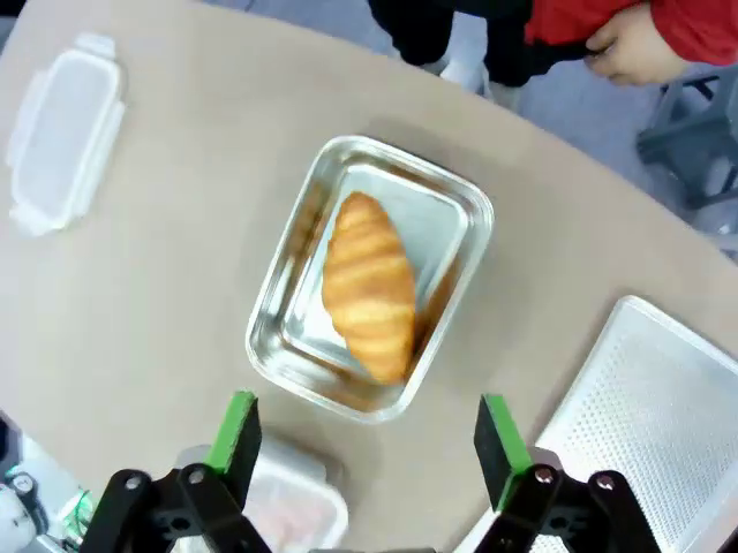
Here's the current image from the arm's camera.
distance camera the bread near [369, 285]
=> 288 mm
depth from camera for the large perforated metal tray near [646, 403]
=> 324 mm
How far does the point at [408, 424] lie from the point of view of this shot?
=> 353 mm
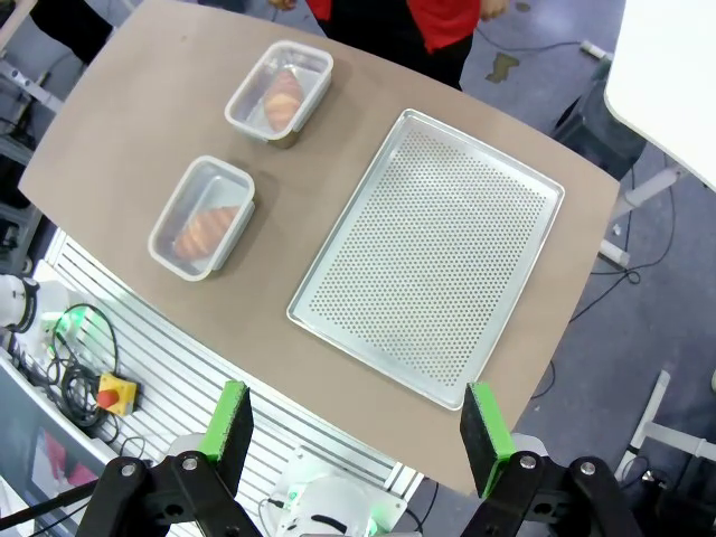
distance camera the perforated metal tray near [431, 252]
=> 627 mm
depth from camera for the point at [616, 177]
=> 1196 mm
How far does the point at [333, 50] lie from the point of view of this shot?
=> 696 mm
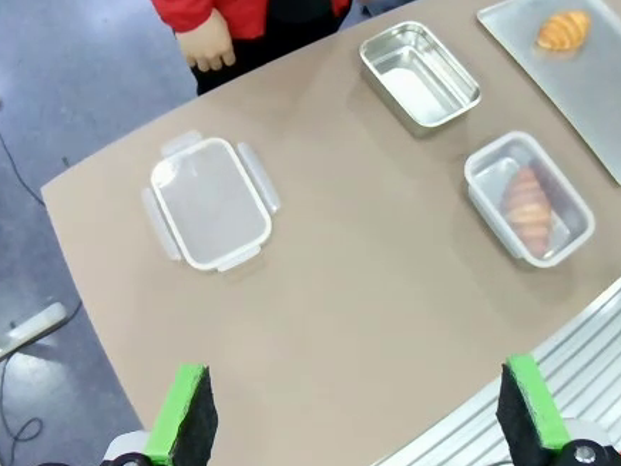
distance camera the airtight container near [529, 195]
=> 701 mm
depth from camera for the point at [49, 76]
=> 1906 mm
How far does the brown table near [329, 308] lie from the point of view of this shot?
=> 685 mm
